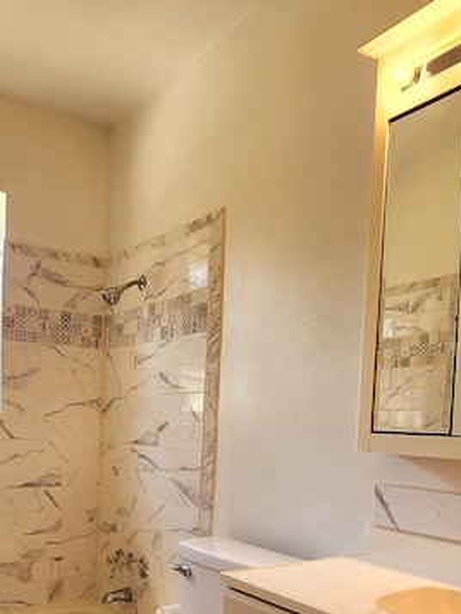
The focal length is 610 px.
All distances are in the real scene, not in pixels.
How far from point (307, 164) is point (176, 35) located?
78 centimetres

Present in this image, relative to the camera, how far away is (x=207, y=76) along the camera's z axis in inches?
96.8

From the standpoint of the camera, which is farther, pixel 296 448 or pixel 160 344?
pixel 160 344

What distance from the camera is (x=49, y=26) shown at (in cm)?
233

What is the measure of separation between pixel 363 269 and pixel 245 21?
105 cm

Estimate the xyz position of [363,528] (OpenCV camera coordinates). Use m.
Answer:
(0.35, 0.59, 1.56)

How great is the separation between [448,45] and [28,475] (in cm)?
209

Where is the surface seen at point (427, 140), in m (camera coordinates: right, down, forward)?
(0.45, -0.36, 1.64)

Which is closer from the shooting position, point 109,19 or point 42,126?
point 109,19

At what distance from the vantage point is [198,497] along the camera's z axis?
2.11 m

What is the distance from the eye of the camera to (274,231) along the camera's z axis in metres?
2.03

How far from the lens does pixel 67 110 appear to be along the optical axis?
2899mm

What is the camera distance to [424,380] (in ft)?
4.90

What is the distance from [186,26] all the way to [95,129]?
825mm

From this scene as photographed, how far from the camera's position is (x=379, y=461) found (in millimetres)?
1569

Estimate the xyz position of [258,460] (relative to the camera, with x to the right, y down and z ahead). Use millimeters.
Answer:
(89, 500, 1910)

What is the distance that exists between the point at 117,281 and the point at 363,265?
1385mm

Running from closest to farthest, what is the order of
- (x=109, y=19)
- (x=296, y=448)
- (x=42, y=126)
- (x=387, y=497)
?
(x=387, y=497)
(x=296, y=448)
(x=109, y=19)
(x=42, y=126)

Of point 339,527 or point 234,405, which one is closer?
point 339,527

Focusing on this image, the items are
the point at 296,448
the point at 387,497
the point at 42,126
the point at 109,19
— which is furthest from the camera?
the point at 42,126

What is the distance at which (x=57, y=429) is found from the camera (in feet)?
8.71

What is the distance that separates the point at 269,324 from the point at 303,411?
317 millimetres

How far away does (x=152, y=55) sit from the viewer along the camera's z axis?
2.52 meters
